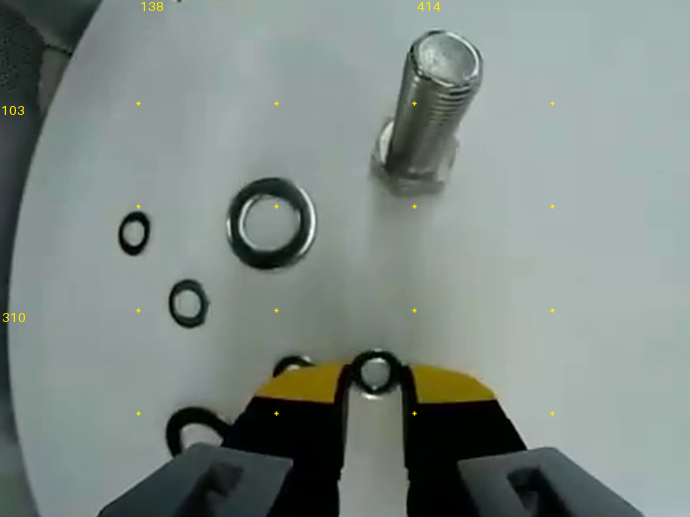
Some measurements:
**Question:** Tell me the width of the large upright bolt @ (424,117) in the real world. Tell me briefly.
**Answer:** Best guess: 0.7 inches.

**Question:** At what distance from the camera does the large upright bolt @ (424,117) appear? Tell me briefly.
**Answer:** Estimated at 3.6 inches.

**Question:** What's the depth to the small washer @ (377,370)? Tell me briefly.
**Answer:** Depth: 4.8 inches.

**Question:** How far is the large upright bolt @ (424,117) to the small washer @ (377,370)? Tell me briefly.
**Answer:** My estimate is 3.5 inches.

